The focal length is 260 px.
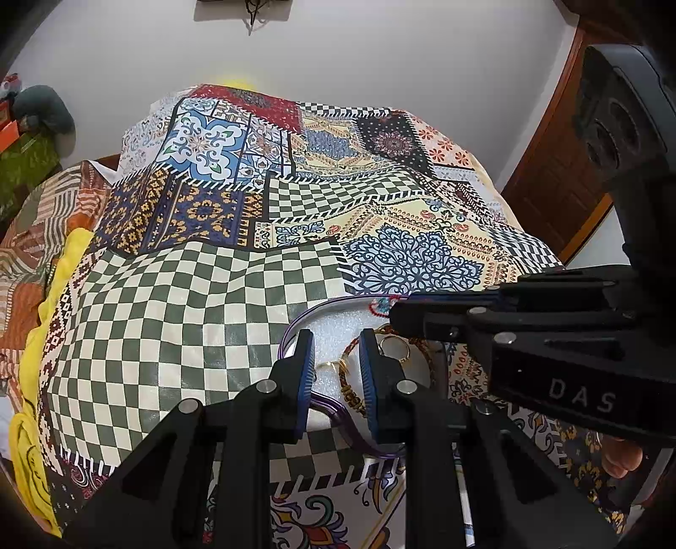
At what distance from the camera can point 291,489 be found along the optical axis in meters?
0.11

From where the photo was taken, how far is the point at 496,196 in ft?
1.65

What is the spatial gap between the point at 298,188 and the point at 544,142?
2046 millimetres

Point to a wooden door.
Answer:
(562, 169)

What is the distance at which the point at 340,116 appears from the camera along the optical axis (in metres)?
0.57

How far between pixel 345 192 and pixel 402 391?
290mm

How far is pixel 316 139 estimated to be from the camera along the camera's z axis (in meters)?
0.47

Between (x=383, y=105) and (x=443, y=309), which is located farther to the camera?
(x=383, y=105)

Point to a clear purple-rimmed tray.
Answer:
(295, 323)

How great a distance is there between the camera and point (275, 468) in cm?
11.4

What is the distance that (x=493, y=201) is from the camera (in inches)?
18.91

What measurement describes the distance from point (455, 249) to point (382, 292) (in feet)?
0.33

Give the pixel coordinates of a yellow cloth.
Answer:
(29,359)

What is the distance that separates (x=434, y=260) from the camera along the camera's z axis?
0.726 ft

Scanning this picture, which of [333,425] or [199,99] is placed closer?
[333,425]

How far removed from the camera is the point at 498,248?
226 mm

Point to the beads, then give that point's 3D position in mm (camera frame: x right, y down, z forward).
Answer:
(380, 306), at (27, 22, 165)

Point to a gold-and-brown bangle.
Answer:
(348,390)

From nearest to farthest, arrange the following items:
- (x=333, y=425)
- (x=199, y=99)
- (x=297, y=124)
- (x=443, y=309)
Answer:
(x=443, y=309) → (x=333, y=425) → (x=199, y=99) → (x=297, y=124)

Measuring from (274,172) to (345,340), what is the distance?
27.9cm

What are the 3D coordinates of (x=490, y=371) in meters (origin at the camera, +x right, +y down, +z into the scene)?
(0.044, 0.029, 0.063)

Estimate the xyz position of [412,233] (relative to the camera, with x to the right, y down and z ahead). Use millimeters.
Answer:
(72, -38, 247)
